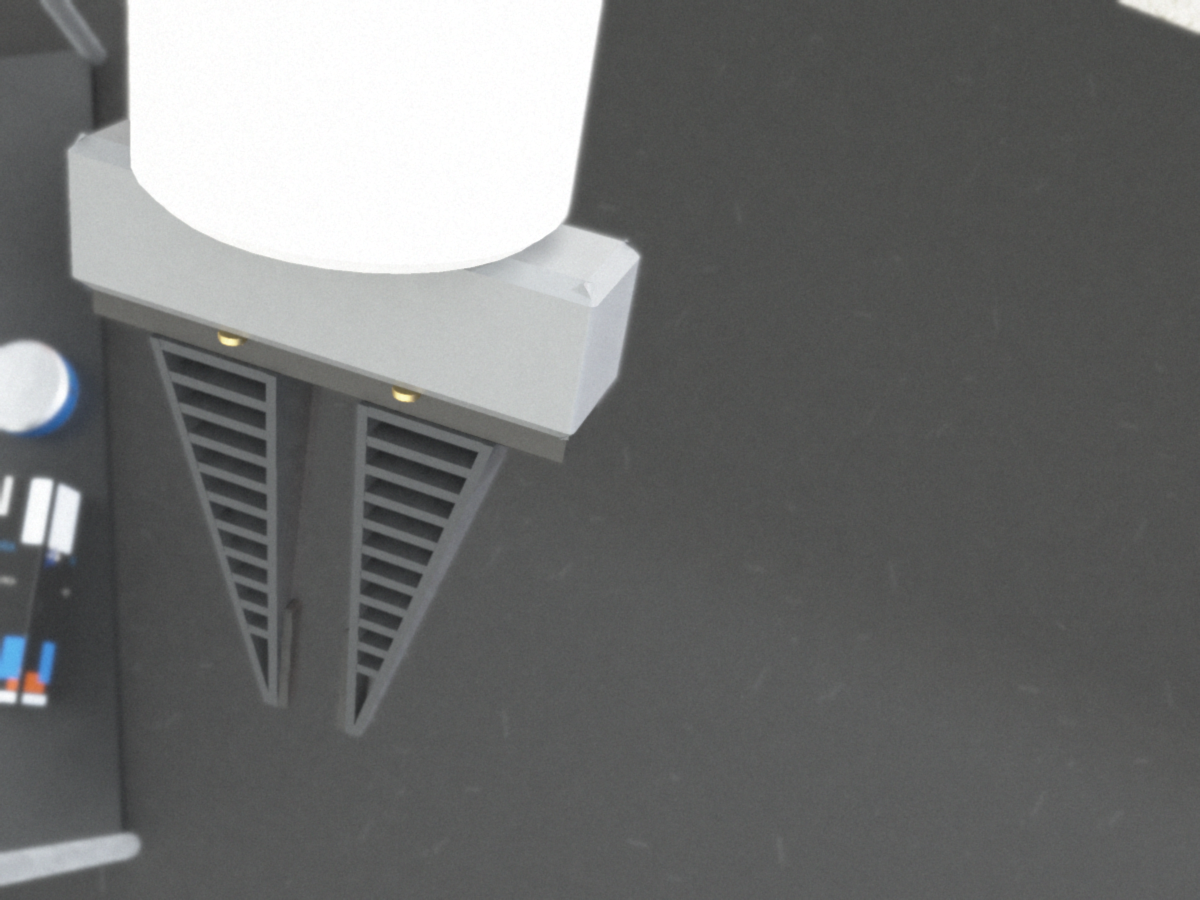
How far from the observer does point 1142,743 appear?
4.098 feet

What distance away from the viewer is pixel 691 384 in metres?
1.32

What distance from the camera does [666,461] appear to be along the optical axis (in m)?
1.31

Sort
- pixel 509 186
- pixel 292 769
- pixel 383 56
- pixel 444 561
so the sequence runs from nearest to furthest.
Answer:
pixel 383 56 < pixel 509 186 < pixel 444 561 < pixel 292 769

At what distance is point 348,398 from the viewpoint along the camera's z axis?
52.03 inches

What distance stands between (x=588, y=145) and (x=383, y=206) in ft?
3.95

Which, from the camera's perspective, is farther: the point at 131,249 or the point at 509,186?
the point at 131,249

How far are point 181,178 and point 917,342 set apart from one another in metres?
1.18

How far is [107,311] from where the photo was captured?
25.6 centimetres

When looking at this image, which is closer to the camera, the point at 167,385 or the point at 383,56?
the point at 383,56

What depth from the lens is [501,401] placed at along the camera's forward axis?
0.763 feet

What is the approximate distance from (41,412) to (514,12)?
118.1cm

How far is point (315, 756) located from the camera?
1251 mm

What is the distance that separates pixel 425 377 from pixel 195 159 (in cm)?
5.3

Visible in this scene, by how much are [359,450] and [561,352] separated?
4.9 centimetres

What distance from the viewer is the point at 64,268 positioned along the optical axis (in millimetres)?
1333

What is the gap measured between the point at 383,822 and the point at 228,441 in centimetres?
103.7

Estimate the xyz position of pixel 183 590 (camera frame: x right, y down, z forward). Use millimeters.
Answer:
(-382, 129, 1283)

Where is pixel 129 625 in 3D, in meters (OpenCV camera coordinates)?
(-0.430, 0.160, 1.277)

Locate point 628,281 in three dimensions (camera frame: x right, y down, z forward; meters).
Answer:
(0.005, -0.028, 0.236)

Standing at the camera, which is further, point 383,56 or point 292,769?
point 292,769

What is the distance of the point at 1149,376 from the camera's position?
1322 mm

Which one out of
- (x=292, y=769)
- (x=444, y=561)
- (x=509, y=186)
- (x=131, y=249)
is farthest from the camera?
(x=292, y=769)
